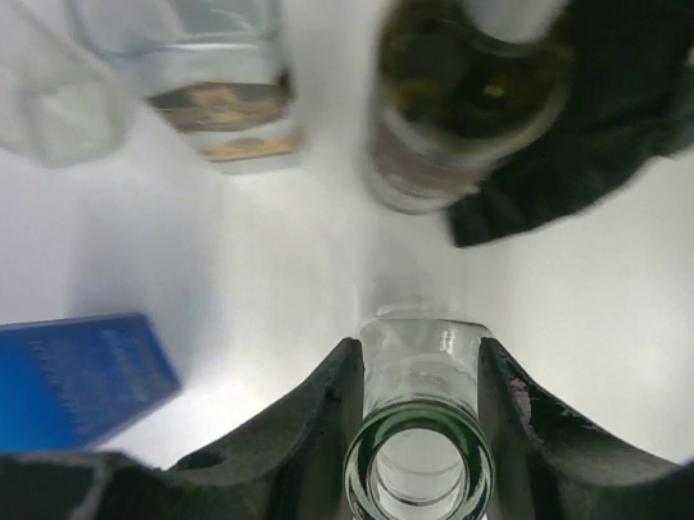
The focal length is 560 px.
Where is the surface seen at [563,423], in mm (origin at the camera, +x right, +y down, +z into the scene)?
(34, 26, 83)

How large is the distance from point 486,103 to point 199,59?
0.099m

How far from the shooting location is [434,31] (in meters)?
0.181

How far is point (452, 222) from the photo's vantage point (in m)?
0.375

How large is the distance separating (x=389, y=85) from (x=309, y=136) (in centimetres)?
18.2

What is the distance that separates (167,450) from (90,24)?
27.0 centimetres

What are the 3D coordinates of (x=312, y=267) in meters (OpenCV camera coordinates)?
(-0.022, 0.005, 0.378)

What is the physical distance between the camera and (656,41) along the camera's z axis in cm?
24.0

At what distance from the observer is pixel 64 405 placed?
0.239 m

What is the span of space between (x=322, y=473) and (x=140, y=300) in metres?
0.316

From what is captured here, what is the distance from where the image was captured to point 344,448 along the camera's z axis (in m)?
0.109

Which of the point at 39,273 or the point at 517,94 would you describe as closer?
the point at 517,94

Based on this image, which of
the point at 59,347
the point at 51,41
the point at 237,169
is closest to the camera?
the point at 59,347

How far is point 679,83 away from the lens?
0.833ft

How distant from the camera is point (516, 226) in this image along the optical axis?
36.7 cm

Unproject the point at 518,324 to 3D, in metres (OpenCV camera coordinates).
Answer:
(0.121, 0.046, 0.376)

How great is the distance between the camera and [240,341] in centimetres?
37.6

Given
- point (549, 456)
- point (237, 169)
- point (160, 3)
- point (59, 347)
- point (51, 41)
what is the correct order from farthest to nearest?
point (237, 169) → point (51, 41) → point (59, 347) → point (160, 3) → point (549, 456)

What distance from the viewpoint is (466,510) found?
4.19 inches

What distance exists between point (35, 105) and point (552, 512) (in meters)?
0.312

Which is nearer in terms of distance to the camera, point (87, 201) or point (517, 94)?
point (517, 94)

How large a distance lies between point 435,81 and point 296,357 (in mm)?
233

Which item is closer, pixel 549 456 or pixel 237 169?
pixel 549 456
